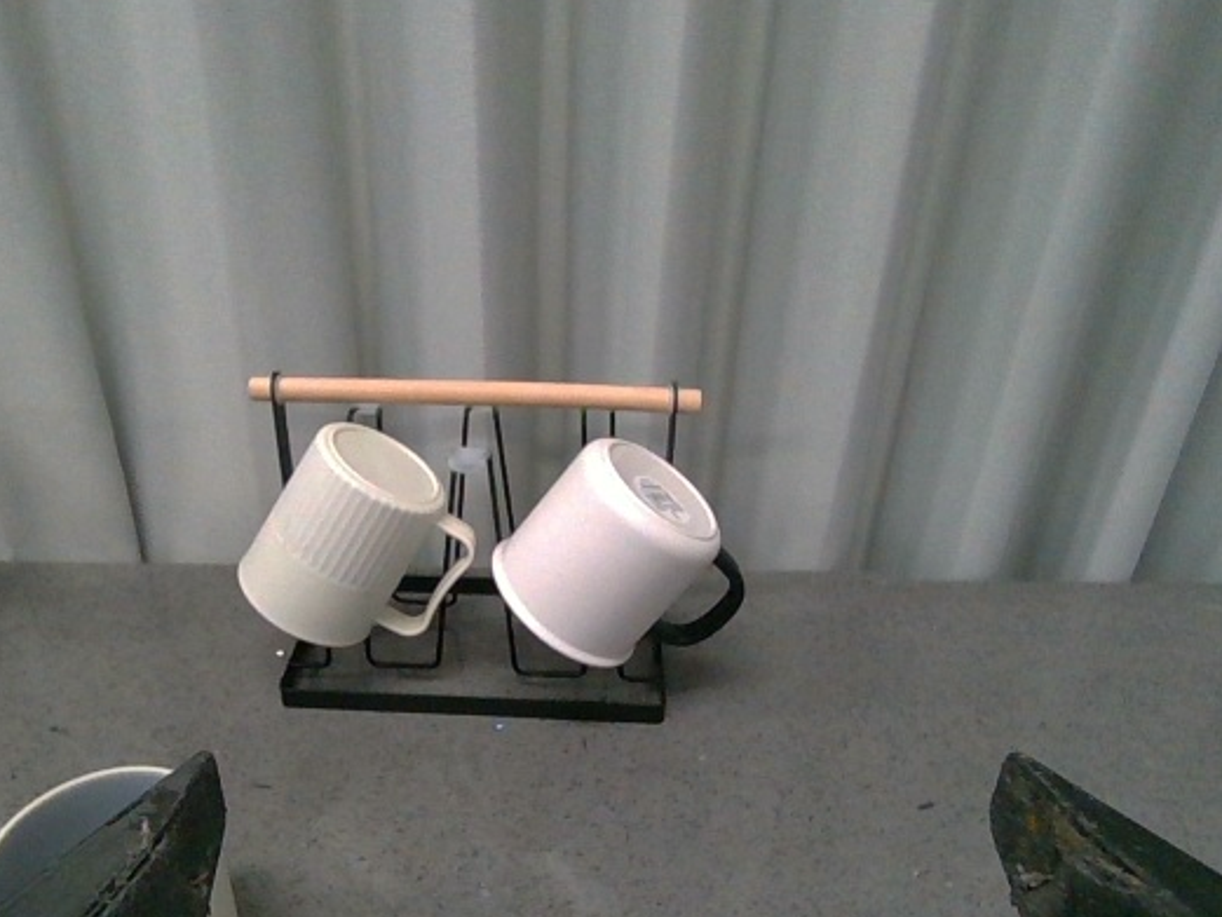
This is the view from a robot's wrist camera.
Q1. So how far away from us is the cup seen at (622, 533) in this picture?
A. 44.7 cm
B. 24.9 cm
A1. A.

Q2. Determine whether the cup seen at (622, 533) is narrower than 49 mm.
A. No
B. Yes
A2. A.

